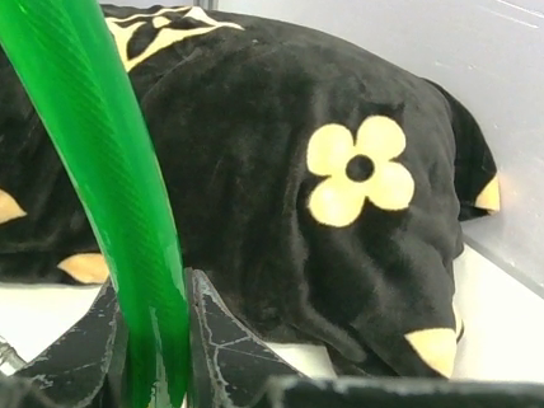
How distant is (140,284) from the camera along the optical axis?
0.312 ft

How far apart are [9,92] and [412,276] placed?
0.38 m

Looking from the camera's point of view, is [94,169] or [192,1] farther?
[192,1]

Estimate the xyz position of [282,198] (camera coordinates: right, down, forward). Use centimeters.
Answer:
(0.7, -0.4, 44.7)

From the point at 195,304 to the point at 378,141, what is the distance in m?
0.39

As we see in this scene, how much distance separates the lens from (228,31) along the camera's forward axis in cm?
51.6

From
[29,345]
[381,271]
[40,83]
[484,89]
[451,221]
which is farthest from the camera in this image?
[484,89]

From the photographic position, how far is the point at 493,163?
0.64 m

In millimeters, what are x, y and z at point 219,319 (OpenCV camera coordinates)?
(-10, 22, 104)

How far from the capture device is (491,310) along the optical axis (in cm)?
59.6

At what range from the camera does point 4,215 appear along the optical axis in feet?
1.56

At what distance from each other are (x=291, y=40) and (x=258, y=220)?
18.4cm

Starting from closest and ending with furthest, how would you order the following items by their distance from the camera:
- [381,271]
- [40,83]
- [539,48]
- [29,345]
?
1. [40,83]
2. [381,271]
3. [29,345]
4. [539,48]

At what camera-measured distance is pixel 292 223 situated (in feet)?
1.46

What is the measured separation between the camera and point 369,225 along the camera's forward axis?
1.489 ft

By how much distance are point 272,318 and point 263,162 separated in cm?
14.2

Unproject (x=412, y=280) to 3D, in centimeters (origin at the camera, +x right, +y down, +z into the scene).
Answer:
(10.7, 6.0, 45.5)

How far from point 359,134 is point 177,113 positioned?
15.2 centimetres

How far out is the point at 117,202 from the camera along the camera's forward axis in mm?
86

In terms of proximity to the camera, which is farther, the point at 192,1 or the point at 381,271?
the point at 192,1

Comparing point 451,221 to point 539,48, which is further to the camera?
point 539,48

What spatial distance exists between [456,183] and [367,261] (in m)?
0.23

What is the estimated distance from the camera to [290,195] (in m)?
0.45
